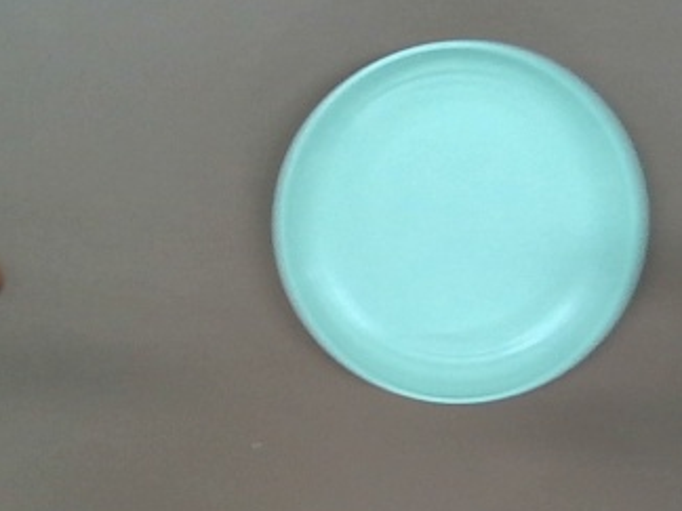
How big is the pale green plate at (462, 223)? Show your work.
Physical size ≈ 20.3 cm
Opposite edges: (293, 306), (628, 139)
Size in pixels = sqrt((628 - 293)^2 + (306 - 139)^2) = 374 px
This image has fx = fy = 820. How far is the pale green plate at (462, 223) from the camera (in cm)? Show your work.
Distance from the camera = focal length * physical size / size in pixels = 820 * 20.3 / 374 = 44.5 cm
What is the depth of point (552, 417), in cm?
50.5
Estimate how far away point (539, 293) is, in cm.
47.3
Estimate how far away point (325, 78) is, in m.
0.439
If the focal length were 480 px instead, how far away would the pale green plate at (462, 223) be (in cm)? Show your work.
Distance from the camera = focal length * physical size / size in pixels = 480 * 20.3 / 374 = 26.1 cm
